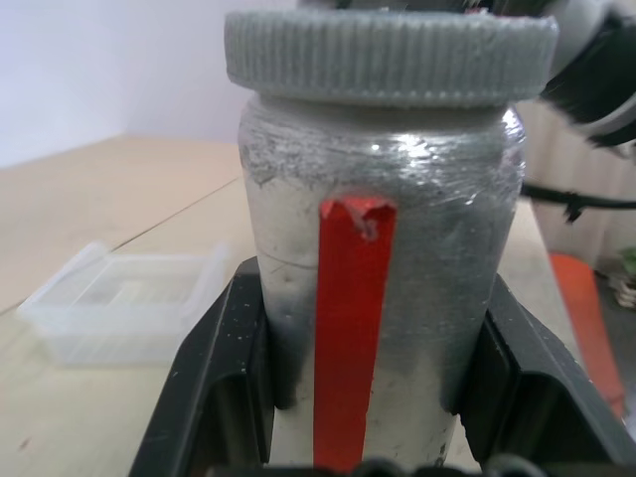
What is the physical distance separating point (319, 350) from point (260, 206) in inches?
0.96

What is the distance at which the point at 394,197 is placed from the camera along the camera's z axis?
5.4 cm

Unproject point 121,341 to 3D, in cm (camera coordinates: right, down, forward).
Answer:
(-11.4, 5.9, 22.7)

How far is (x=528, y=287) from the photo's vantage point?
0.948 ft

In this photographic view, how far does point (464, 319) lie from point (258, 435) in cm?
3.9

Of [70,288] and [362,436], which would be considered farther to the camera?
[70,288]

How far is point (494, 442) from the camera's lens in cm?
6.5

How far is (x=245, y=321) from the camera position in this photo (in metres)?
0.067

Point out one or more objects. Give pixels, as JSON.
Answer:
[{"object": "ribbed grey lid", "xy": [390, 56]}, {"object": "jar", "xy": [397, 229]}, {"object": "box", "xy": [129, 309]}]

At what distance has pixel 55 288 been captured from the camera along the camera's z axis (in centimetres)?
22.7

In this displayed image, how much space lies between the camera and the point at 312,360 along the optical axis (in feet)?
0.215

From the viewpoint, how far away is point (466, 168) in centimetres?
5.5

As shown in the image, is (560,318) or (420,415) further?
(560,318)

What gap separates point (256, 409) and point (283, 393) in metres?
0.011

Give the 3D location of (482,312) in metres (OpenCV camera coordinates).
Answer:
(0.027, 0.012, 0.065)

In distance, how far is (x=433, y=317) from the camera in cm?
5.9

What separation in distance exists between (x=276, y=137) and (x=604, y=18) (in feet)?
0.681

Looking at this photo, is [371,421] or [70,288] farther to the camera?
[70,288]
